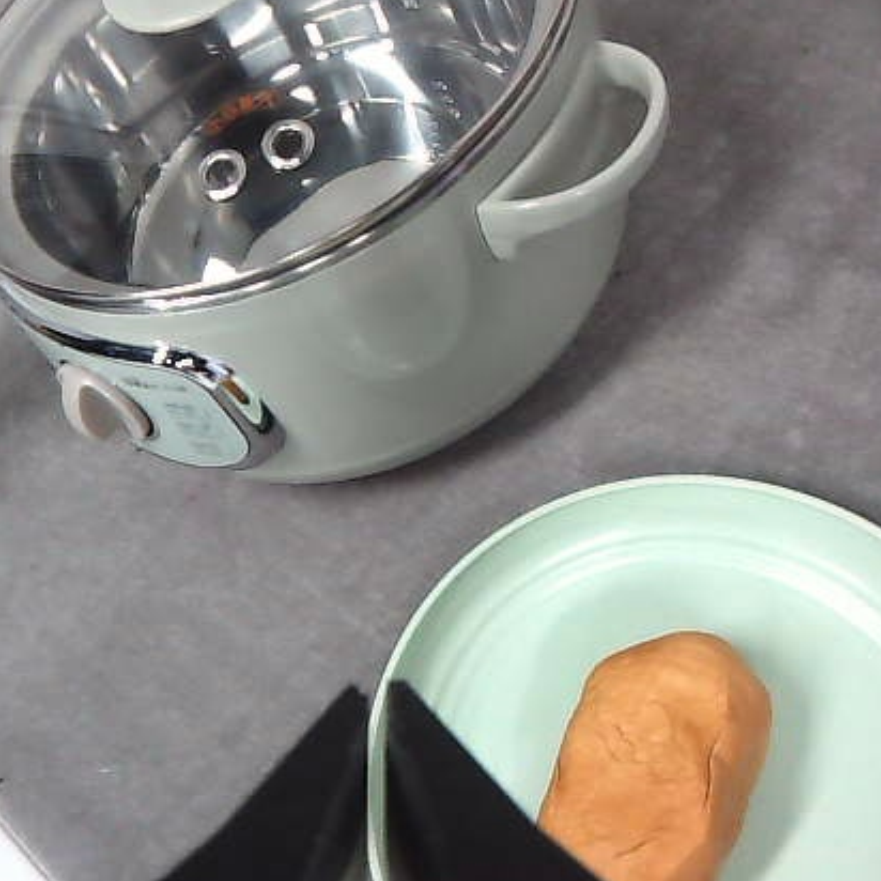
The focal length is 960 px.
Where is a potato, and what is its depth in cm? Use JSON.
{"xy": [666, 738], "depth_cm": 26.8}
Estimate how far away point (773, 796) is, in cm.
30.1
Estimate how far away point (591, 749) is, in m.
0.27
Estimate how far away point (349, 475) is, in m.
0.38
